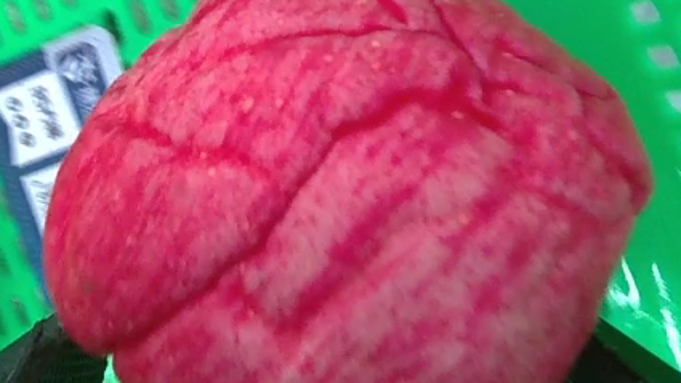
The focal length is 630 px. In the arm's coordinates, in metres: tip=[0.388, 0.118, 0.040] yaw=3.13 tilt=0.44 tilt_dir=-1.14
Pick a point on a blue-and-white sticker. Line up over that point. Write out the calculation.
Blue-and-white sticker: pixel (45, 109)
Spot straight below the gripper: (320, 330)
Offset right in the picture ≈ -0.063 m
Offset up in the picture ≈ 0.031 m
Picture right, in the arm's axes = (cos(yaw), sin(yaw)) = (cos(3.13), sin(3.13)) = (-1.000, 0.012)
Picture up, in the arm's axes = (-sin(yaw), cos(yaw)) = (-0.012, -1.000)
Move = offset right * picture right + offset up * picture up = -0.063 * (-1.000, 0.012) + 0.031 * (-0.012, -1.000) = (0.063, -0.032) m
Goal = tip + move = (0.388, 0.118) + (0.063, -0.032) = (0.451, 0.086) m
Distance to move = sqrt(0.063^2 + (-0.032)^2) = 0.071 m
Lined up to begin with (within 0.02 m)? 0.071 >= 0.02, so no
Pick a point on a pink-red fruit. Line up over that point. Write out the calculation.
Pink-red fruit: pixel (334, 213)
Spot straight below the gripper: (320, 330)
Offset right in the picture ≈ 0.008 m
Offset up in the picture ≈ 0.025 m
Picture right, in the arm's axes = (cos(yaw), sin(yaw)) = (cos(3.13), sin(3.13)) = (-1.000, 0.012)
Picture up, in the arm's axes = (-sin(yaw), cos(yaw)) = (-0.012, -1.000)
Move = offset right * picture right + offset up * picture up = 0.008 * (-1.000, 0.012) + 0.025 * (-0.012, -1.000) = (-0.008, -0.025) m
Goal = tip + move = (0.388, 0.118) + (-0.008, -0.025) = (0.380, 0.093) m
Distance to move = sqrt((-0.008)^2 + (-0.025)^2) = 0.026 m
Lined up to begin with (within 0.02 m)? 0.026 >= 0.02, so no
